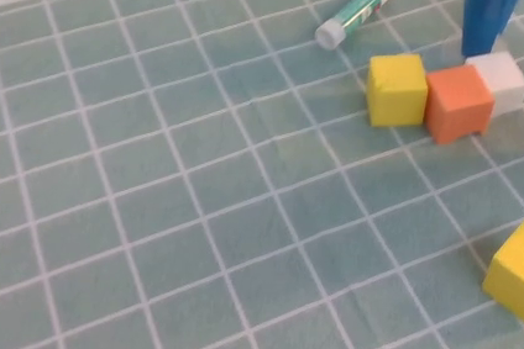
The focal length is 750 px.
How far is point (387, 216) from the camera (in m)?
0.486
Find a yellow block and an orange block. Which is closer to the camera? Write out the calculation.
Yellow block: pixel (519, 271), depth ≈ 41.9 cm
Orange block: pixel (461, 101), depth ≈ 49.7 cm
Depths: 41.9 < 49.7
Answer: yellow block
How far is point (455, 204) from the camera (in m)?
0.491
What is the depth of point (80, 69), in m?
0.577
